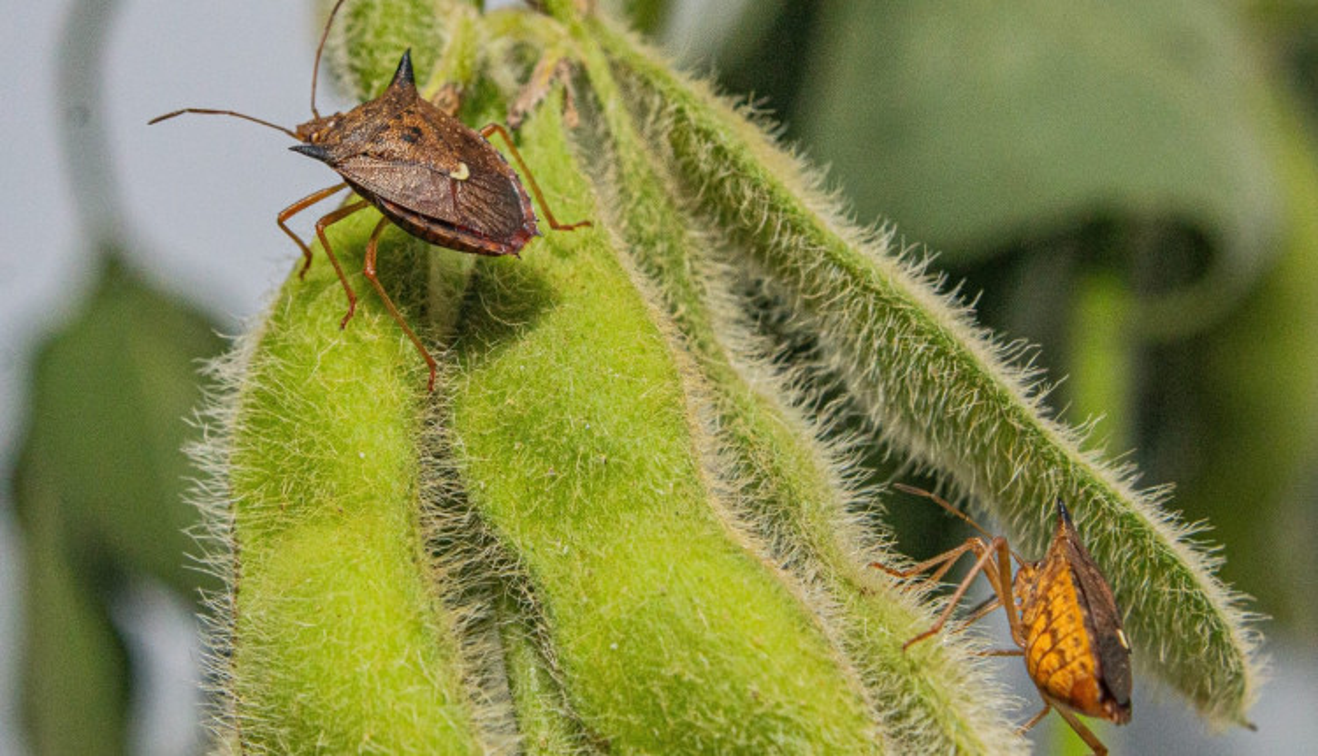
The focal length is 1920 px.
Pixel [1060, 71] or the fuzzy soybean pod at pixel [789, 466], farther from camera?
pixel [1060, 71]
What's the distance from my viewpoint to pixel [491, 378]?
8.9 centimetres
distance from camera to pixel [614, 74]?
10.1 centimetres
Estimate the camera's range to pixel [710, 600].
8.2 centimetres
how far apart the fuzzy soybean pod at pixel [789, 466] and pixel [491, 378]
1.5 centimetres
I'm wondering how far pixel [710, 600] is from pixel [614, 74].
3.2 centimetres
